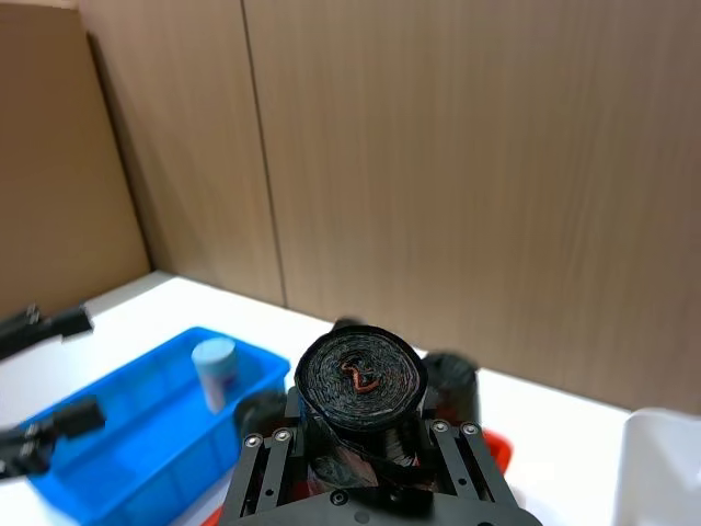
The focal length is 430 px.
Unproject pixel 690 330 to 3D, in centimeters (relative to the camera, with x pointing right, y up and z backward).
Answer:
(33.3, -6.5, -41.6)

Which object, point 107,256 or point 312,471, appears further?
point 107,256

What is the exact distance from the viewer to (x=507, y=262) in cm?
49.6

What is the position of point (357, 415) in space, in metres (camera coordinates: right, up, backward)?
(0.002, -0.042, -0.118)

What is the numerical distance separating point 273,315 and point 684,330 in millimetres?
556

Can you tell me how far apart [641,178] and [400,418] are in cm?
39.3

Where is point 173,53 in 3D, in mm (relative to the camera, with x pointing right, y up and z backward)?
(-270, 325, -661)

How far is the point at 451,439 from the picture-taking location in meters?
0.13

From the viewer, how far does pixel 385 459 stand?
0.12 metres

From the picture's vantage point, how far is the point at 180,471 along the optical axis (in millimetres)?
387

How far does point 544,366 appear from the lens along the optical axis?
20.43 inches

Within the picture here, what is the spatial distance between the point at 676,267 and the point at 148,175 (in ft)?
2.70

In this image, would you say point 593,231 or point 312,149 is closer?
point 593,231

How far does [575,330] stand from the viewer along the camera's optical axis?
481 millimetres

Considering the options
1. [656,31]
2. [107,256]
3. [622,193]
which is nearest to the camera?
[656,31]

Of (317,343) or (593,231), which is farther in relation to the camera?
(593,231)

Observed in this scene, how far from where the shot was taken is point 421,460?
0.13 meters

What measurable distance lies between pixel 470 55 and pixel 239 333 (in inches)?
19.96

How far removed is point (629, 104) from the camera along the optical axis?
0.38 metres

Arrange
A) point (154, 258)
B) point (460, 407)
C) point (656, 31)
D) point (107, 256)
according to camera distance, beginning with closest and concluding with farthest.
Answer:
point (460, 407) → point (656, 31) → point (107, 256) → point (154, 258)

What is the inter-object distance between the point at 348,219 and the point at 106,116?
1.733ft

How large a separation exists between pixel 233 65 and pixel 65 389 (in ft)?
1.66

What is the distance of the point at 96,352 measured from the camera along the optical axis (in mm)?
663
